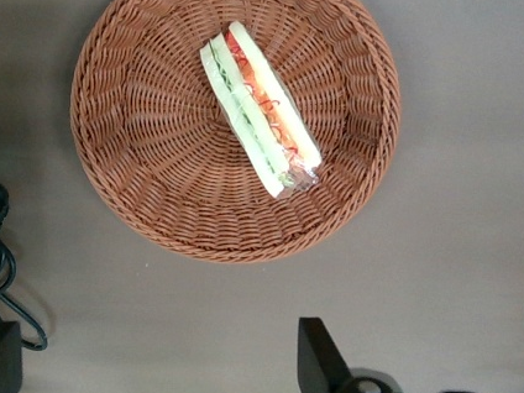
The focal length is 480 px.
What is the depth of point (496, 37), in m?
0.453
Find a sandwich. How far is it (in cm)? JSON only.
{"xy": [260, 109], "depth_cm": 38.0}
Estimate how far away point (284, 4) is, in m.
0.430
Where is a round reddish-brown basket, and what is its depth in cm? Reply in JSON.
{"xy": [137, 148], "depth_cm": 48.2}
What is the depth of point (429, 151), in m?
0.495
